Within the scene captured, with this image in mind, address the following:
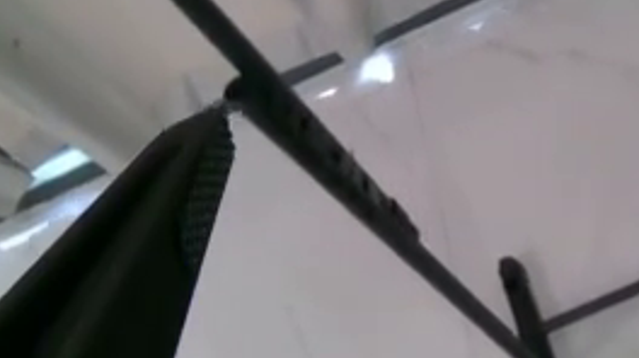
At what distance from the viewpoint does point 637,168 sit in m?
1.18

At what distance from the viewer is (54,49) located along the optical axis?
1.58 metres

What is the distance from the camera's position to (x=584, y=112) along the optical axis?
4.207ft

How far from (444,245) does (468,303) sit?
43.7cm

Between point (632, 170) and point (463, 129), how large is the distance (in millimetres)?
333

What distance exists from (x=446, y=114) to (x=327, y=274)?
361mm

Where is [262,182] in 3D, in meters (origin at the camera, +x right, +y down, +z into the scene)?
(-0.102, 0.006, 1.598)

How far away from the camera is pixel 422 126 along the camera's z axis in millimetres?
1459

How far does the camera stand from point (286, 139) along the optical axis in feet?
2.03

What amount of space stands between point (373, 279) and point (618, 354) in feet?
1.43

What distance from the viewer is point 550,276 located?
1.16 m

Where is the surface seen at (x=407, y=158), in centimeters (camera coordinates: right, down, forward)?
(16.7, -3.8, 143.5)

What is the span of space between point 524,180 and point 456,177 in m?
0.13

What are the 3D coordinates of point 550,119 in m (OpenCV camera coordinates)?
(0.400, -0.102, 1.310)

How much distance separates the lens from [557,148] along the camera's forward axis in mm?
1273

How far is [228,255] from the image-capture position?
1.54 meters

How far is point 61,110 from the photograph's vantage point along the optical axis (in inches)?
64.12

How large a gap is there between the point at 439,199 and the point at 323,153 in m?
0.74
